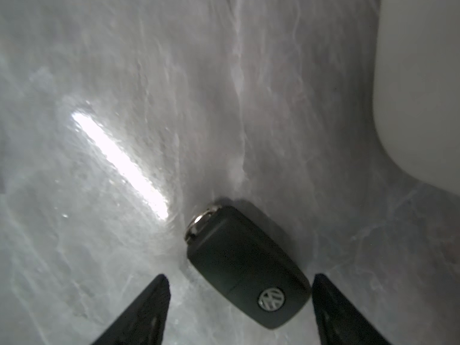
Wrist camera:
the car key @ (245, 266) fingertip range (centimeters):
1.1
